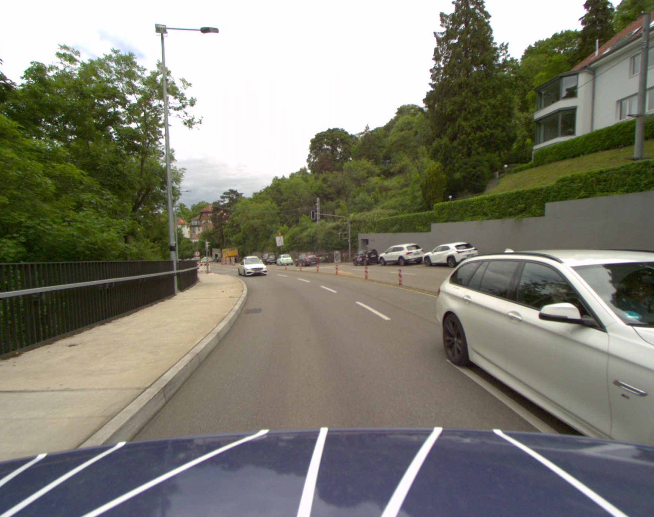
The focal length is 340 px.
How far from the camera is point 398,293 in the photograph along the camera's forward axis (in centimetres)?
1253

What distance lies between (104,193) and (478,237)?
21.3m

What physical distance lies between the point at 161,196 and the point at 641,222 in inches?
856

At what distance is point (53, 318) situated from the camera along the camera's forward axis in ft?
18.9

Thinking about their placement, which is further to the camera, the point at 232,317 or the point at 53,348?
the point at 232,317

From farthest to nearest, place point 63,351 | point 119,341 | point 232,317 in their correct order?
point 232,317 > point 119,341 > point 63,351

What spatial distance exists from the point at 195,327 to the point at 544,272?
21.8 feet

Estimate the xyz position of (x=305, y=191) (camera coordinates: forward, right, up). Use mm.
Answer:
(67620, -4390, 13350)

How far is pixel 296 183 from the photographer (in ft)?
227

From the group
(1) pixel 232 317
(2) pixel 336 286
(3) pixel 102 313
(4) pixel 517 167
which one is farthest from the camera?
(4) pixel 517 167

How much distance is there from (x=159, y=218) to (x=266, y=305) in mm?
29685

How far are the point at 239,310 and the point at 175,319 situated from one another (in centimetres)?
188

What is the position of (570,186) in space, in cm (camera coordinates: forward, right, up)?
(1702, 1221, 363)

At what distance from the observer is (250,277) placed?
2671 centimetres

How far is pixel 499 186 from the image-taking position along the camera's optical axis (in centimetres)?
3051

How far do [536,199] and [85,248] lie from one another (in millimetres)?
20888

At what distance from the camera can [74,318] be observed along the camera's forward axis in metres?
6.29

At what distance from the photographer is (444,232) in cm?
2644

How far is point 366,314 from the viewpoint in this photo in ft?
29.0

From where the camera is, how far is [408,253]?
26380 millimetres

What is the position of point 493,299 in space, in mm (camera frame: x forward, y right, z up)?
(3673, 1802, -445)

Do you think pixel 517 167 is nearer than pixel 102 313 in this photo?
No

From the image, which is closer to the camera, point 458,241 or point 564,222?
point 564,222
